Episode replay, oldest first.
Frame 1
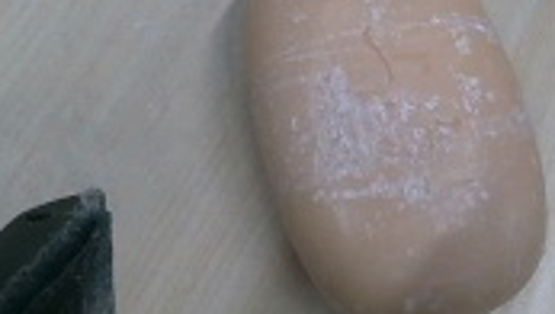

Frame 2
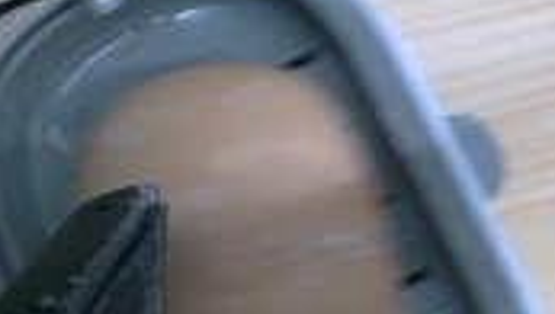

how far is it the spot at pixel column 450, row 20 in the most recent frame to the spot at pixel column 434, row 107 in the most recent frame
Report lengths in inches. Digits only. 1
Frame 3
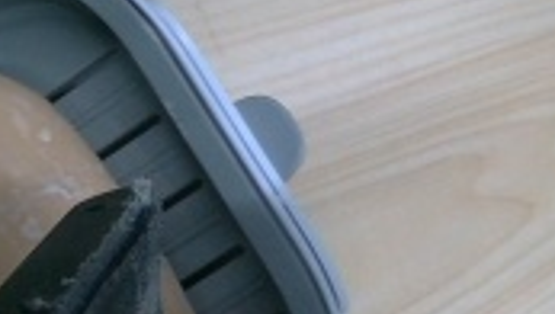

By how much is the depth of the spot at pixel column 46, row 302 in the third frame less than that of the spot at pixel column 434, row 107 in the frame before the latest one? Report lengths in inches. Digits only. 5
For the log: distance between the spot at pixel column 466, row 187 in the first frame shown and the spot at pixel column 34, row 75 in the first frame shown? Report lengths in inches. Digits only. 4
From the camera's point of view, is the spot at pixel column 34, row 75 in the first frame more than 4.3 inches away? Yes
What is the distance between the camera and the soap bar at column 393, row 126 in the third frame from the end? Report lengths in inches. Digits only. 5
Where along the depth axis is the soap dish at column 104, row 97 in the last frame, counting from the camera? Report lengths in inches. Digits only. 6
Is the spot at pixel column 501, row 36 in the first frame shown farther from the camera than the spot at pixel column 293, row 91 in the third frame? No
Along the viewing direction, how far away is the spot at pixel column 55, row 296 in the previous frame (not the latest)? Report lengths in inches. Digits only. 3
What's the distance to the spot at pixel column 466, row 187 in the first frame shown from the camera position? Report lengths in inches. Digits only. 5
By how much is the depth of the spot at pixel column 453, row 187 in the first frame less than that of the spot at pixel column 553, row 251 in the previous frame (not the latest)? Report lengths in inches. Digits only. 2
